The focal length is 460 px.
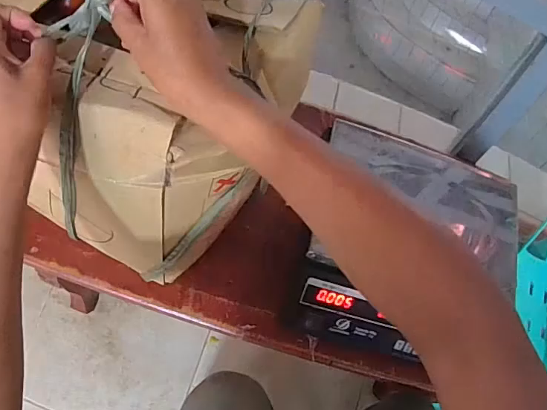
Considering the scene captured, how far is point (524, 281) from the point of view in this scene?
0.813 m

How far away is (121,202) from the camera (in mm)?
444

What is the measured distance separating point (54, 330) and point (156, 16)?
0.894 meters

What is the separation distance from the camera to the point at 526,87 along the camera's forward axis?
2007mm

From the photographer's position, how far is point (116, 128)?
0.367 metres

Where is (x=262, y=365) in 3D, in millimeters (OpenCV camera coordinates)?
(-18, 374, 1028)

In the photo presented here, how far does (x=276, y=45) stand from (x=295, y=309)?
15.00 inches

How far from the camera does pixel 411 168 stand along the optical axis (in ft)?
2.205

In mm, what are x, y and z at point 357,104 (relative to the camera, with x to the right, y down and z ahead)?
(250, -289, 1289)

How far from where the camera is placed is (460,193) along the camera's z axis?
26.90 inches

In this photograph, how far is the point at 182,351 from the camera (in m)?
0.992

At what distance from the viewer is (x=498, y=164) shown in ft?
4.385

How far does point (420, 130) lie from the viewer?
1.321 m

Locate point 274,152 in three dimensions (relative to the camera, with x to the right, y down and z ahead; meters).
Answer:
(0.001, -0.033, 0.294)
